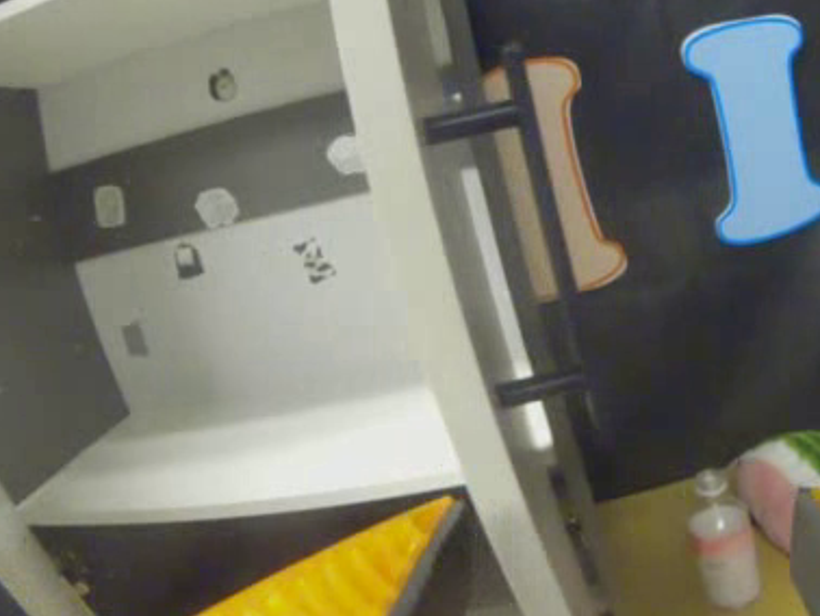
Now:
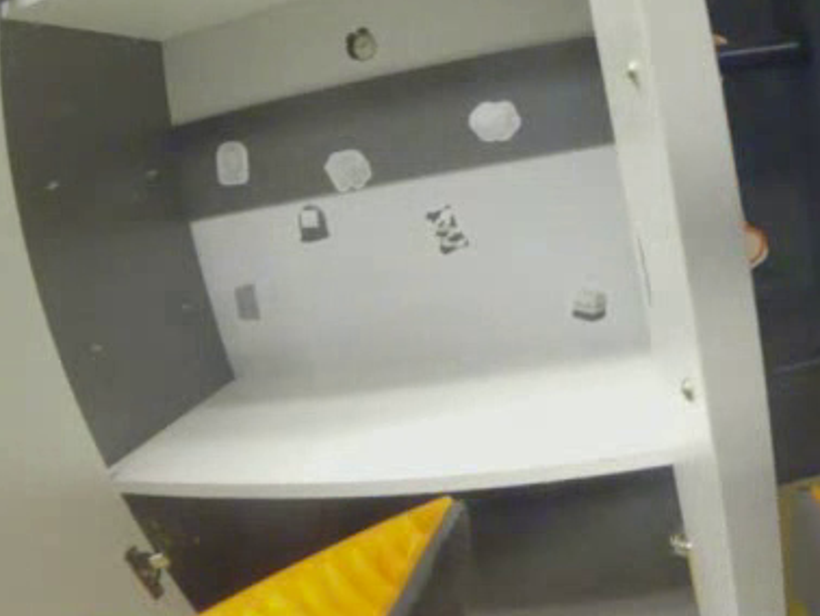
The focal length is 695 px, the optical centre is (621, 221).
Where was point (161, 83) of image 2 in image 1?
[39, 131]
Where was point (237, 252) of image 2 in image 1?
[121, 291]
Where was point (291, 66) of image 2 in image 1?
[159, 109]
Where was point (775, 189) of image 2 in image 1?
[628, 203]
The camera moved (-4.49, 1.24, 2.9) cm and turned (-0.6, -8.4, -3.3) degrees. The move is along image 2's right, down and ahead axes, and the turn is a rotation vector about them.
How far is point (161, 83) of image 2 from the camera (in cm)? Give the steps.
In image 1: (39, 131)
Lens distortion: too large to triangulate
Depth by eye ≈ 62.9 cm
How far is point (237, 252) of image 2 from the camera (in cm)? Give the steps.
In image 1: (121, 291)
Lens distortion: too large to triangulate
Depth by eye ≈ 68.1 cm
